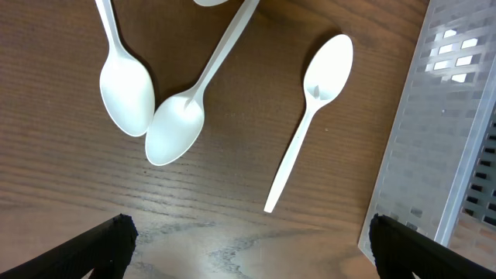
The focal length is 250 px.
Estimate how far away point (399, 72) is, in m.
0.244
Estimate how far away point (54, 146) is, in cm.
19.2
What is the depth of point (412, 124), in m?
0.226
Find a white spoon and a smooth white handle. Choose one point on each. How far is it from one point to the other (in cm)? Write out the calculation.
White spoon: at (329, 68), depth ≈ 21.8 cm
Smooth white handle: at (293, 149), depth ≈ 23.2 cm
Gap across the image ≈ 7.7 cm
Depth gap = 23.2 − 21.8 = 1.4 cm
Straight-line distance = √(gap across the image² + depth gap²) = √(7.7² + 1.4²) = 7.8 cm
